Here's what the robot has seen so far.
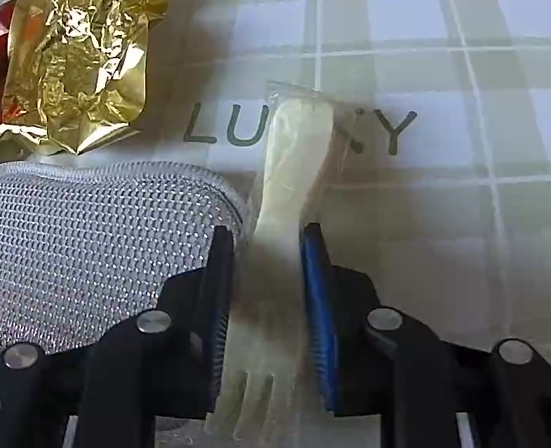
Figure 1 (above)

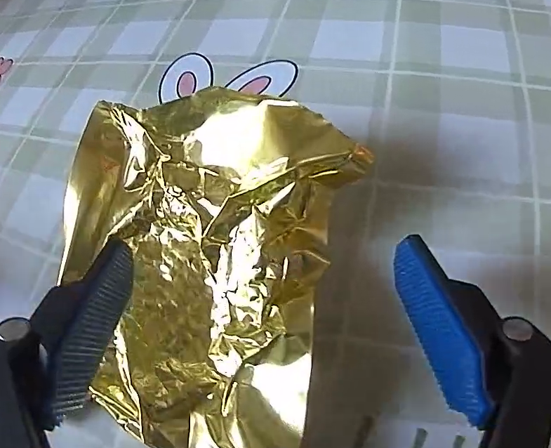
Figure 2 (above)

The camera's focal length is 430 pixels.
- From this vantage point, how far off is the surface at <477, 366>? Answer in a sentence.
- The estimated depth of the surface at <477, 366> from the camera is 6.9 centimeters.
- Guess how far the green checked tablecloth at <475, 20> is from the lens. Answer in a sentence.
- From the lens, the green checked tablecloth at <475, 20> is about 19.8 centimeters away.
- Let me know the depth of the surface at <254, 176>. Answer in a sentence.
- The surface at <254, 176> lies at roughly 14.4 centimeters from the camera.
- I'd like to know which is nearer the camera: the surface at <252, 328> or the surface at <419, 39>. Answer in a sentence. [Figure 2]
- Of the surface at <252, 328> and the surface at <419, 39>, the lower depth value goes to the surface at <252, 328>.
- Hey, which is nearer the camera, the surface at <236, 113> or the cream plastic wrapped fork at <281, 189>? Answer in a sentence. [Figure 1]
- In the depth comparison of the surface at <236, 113> and the cream plastic wrapped fork at <281, 189>, the closer one is the cream plastic wrapped fork at <281, 189>.
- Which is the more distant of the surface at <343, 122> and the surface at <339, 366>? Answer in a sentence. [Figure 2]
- Of the surface at <343, 122> and the surface at <339, 366>, the camera is farther from the surface at <343, 122>.
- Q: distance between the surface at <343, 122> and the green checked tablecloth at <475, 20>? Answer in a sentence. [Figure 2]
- The 3D distance between the surface at <343, 122> and the green checked tablecloth at <475, 20> comes to 10.2 centimeters.
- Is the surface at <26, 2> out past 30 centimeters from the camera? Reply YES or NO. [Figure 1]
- NO
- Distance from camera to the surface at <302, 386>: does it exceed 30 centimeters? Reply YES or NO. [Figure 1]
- NO
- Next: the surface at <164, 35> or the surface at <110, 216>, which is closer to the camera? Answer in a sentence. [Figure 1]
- When the surface at <164, 35> and the surface at <110, 216> are compared by distance to the camera, the closer is the surface at <110, 216>.
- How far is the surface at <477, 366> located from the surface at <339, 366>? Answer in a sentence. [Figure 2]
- The surface at <477, 366> and the surface at <339, 366> are 7.6 centimeters apart.
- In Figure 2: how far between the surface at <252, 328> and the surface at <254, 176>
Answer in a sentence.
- A straight line from the surface at <252, 328> to the surface at <254, 176> would be 5.0 centimeters long.
